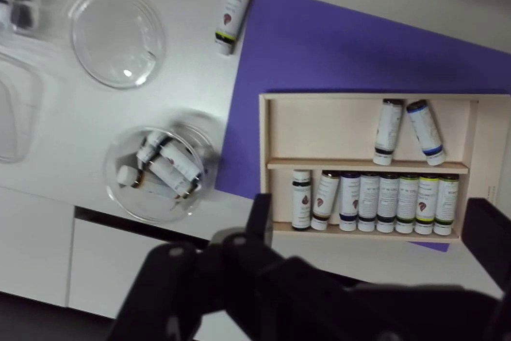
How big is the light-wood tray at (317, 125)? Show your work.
Physical size ~ 28.9 cm
Opposite edges: (260, 165), (500, 169)
Size in the image = sqrt((500 - 260)**2 + (169 - 165)**2) = 240 px
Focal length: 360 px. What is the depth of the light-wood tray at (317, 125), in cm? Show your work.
Depth = focal length * physical size / size in the image = 360 * 28.9 / 240 = 43.4 cm
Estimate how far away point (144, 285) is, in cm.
9.3
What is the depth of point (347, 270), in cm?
50.5
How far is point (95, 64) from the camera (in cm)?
44.3
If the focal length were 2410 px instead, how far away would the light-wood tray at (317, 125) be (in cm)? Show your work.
Depth = focal length * physical size / size in the image = 2410 * 28.9 / 240 = 290.2 cm
